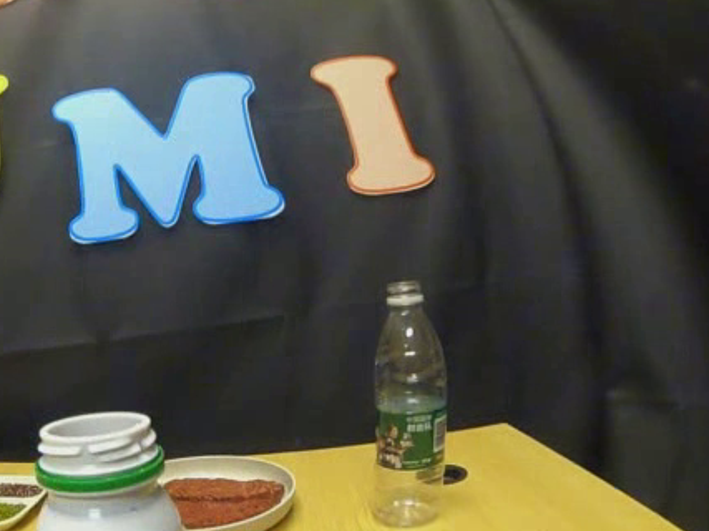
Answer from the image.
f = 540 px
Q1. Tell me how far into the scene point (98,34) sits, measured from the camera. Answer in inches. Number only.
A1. 32.2

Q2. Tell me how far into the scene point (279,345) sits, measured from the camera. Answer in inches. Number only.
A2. 32.2

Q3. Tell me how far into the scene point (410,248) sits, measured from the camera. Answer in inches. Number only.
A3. 35.4

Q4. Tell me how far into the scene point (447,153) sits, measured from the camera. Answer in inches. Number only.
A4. 37.4

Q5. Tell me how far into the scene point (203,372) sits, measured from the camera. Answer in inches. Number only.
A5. 30.7

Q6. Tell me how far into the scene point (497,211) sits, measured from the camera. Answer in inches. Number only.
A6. 38.0

